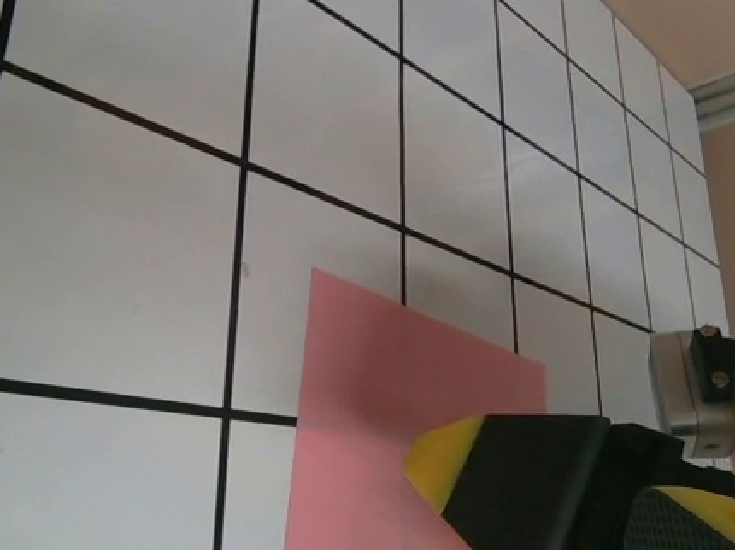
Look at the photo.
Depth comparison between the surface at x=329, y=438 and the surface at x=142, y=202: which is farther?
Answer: surface at x=329, y=438
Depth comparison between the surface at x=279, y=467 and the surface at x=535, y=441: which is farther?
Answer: surface at x=279, y=467
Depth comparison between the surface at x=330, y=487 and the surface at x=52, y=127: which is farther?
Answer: surface at x=330, y=487
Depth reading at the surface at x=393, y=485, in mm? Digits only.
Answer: 300
